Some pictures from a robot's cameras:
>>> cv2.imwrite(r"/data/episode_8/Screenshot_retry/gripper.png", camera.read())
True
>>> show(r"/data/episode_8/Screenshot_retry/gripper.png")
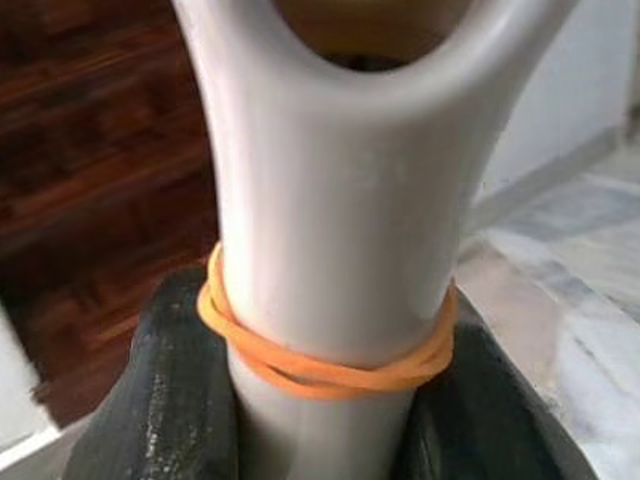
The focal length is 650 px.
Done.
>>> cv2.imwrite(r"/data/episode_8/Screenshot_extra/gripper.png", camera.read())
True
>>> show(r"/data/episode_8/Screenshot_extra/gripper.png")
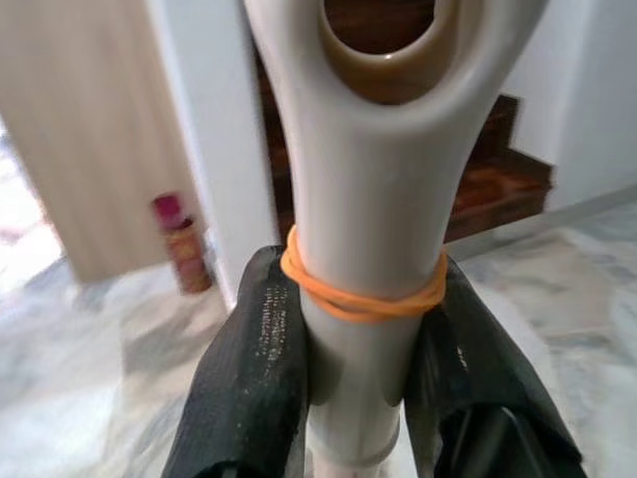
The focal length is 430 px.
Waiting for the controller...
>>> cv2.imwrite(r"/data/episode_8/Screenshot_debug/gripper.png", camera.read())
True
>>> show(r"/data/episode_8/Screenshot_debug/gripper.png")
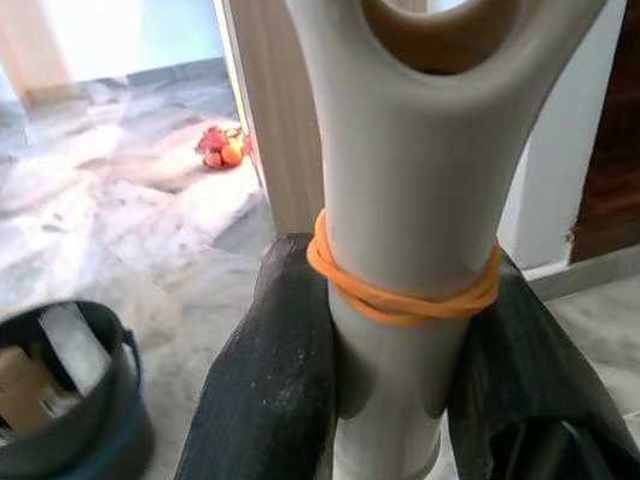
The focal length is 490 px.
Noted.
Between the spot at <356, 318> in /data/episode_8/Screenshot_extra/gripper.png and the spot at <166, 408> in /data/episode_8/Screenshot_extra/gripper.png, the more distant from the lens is the spot at <166, 408> in /data/episode_8/Screenshot_extra/gripper.png.
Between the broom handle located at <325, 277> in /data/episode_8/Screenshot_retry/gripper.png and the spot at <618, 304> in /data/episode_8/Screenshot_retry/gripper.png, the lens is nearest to the broom handle located at <325, 277> in /data/episode_8/Screenshot_retry/gripper.png.
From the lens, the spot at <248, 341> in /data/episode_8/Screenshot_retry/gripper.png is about 6.2 cm away.
